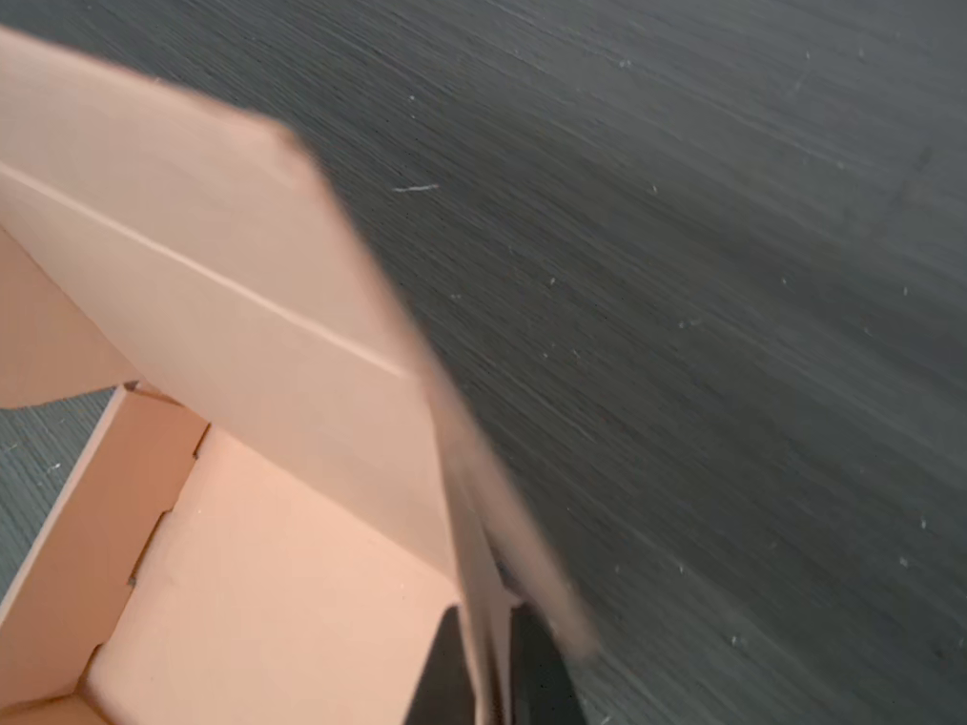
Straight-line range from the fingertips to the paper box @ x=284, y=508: 16.3 cm.
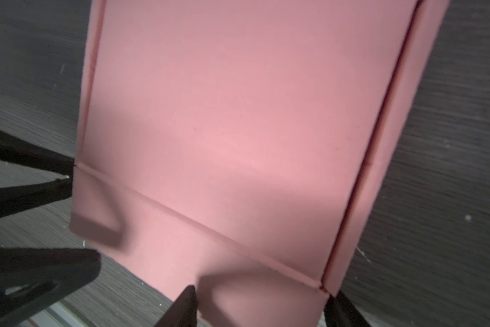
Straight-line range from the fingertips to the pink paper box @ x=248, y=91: 8.2 cm.
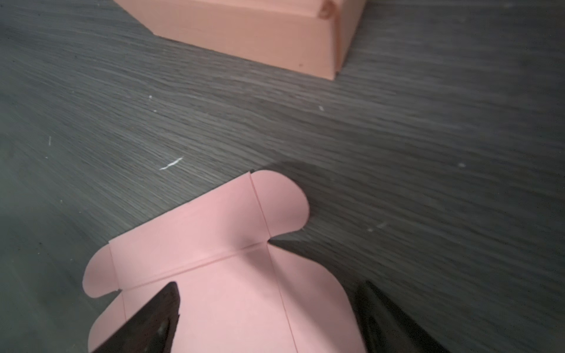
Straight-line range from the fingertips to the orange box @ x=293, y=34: 10.8 cm.
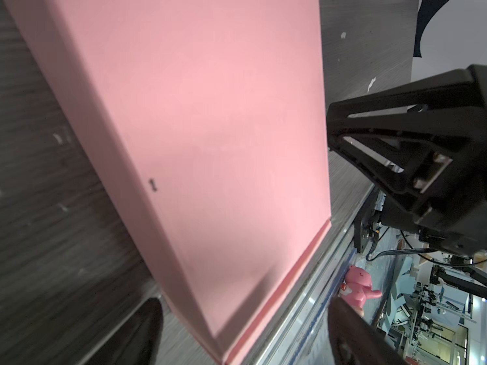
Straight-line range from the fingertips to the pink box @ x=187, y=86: 8.5 cm.
